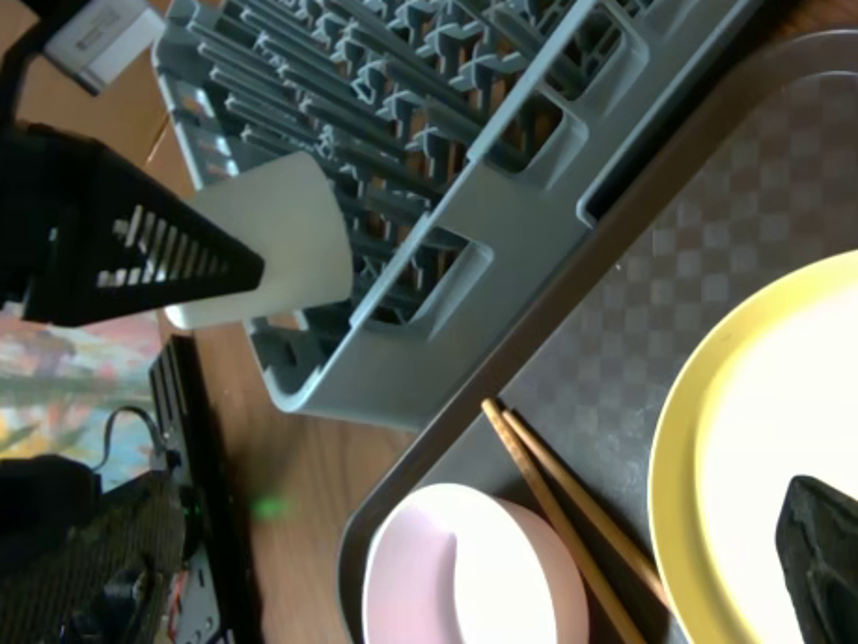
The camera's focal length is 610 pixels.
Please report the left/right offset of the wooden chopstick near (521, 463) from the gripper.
2.4 centimetres right
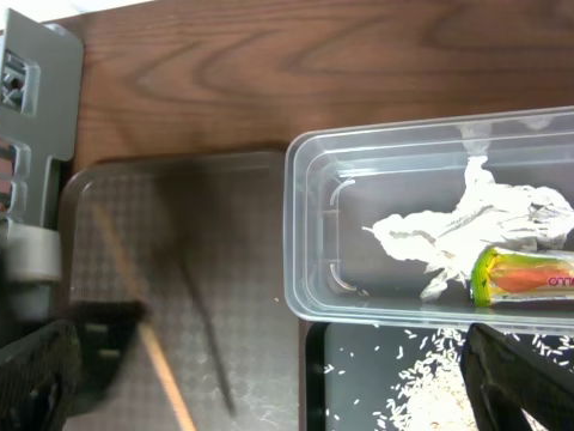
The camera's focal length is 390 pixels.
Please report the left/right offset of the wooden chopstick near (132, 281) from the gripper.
14.8 centimetres left
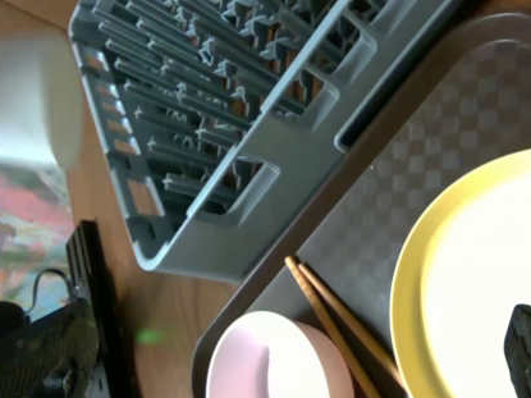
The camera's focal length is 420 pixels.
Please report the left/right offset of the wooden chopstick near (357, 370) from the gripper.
4.2 centimetres right
